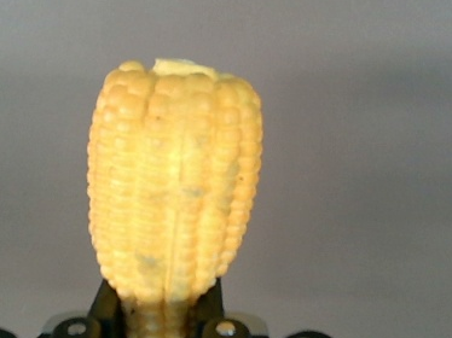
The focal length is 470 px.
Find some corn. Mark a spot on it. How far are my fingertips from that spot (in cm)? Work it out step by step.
Where the fingertips would meet: pixel (165, 295), depth ~ 16.4 cm
Corn: pixel (175, 135), depth ~ 11.9 cm
Forward = object depth - fingertip depth = 11.9 - 16.4 = -4.5 cm
Right of the fingertips ~ 0.6 cm
Down from the fingertips ~ -5.7 cm
Distance = sqrt(forward**2 + right**2 + down**2) = sqrt((-4.5)**2 + 0.6**2 + (-5.7)**2) = 7.3 cm
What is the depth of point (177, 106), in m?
0.120
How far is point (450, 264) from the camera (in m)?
0.339
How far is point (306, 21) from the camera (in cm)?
30.6
